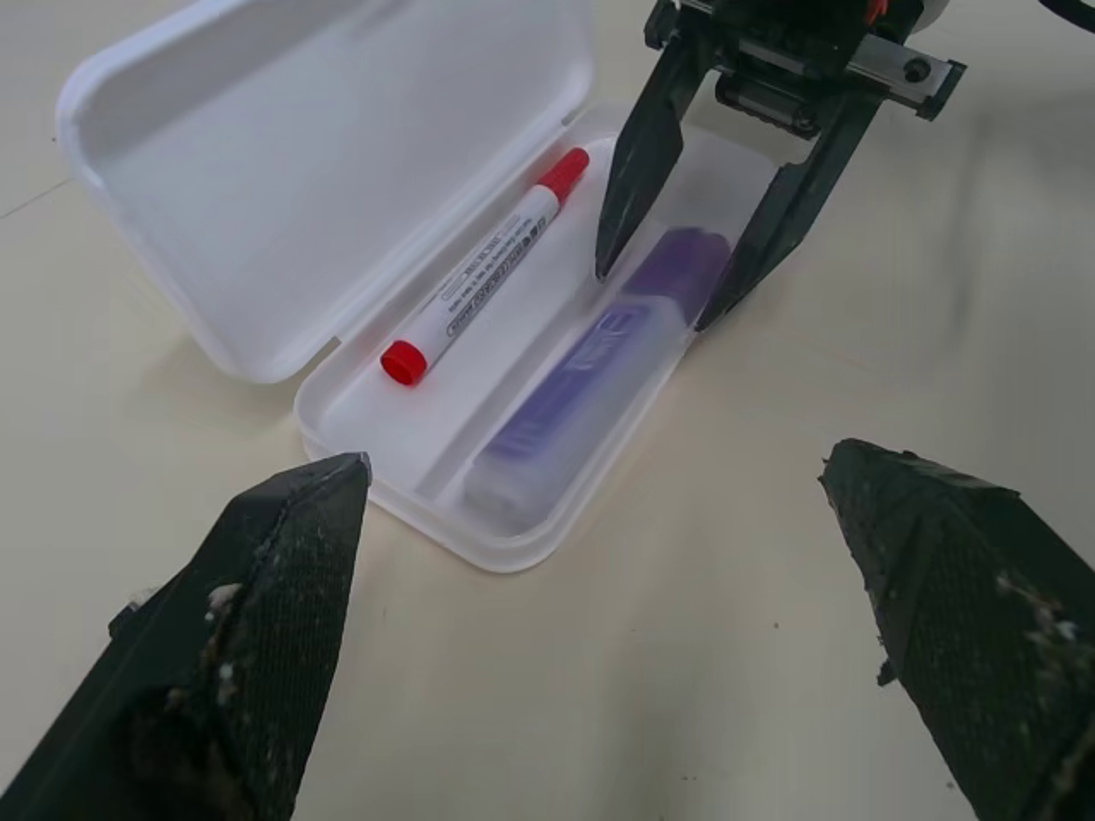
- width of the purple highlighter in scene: 2.4cm
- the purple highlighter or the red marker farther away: the red marker
